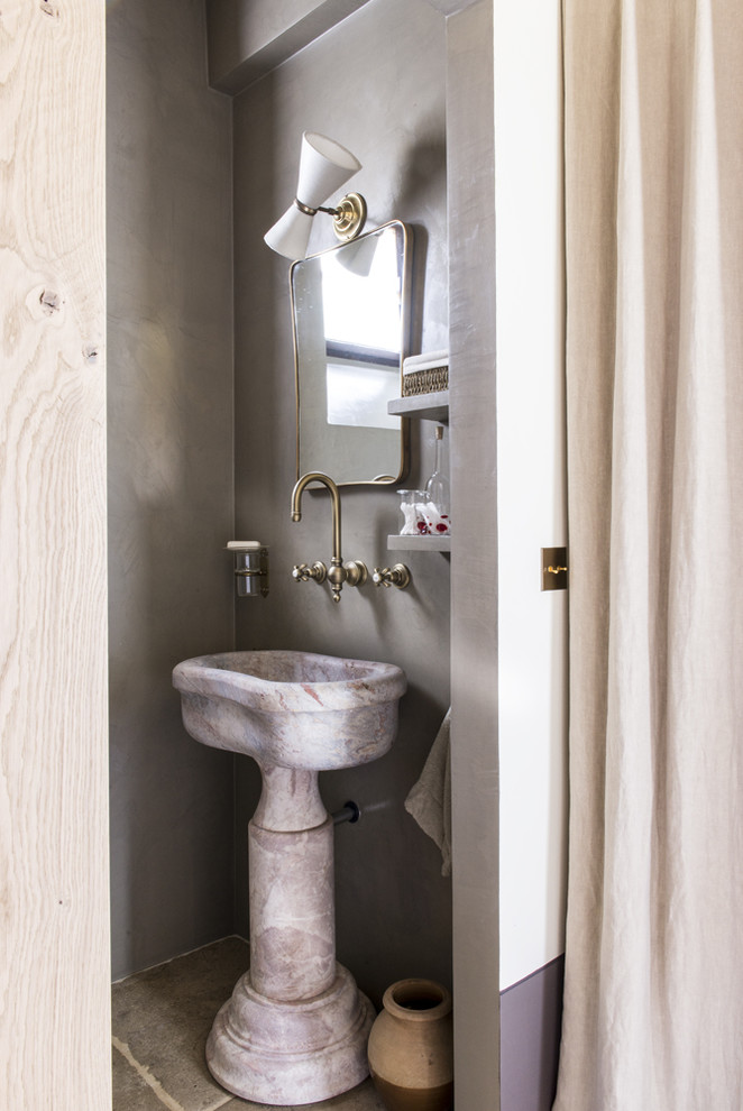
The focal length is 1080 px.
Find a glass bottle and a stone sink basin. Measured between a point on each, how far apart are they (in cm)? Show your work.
Glass bottle: at (438, 494), depth ≈ 223.3 cm
Stone sink basin: at (292, 707), depth ≈ 202.5 cm
Difference in the image plane ≈ 50.1 cm
Depth difference = 223.3 − 202.5 = 20.8 cm
Straight-line distance = √(difference in the image plane² + depth difference²) = √(50.1² + 20.8²) = 54.2 cm
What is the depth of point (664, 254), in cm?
177.1
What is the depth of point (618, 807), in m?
1.738
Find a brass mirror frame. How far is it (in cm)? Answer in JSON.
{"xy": [403, 346], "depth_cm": 230.9}
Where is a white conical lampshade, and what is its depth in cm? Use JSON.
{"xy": [311, 191], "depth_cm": 234.0}
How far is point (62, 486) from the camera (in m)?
1.194
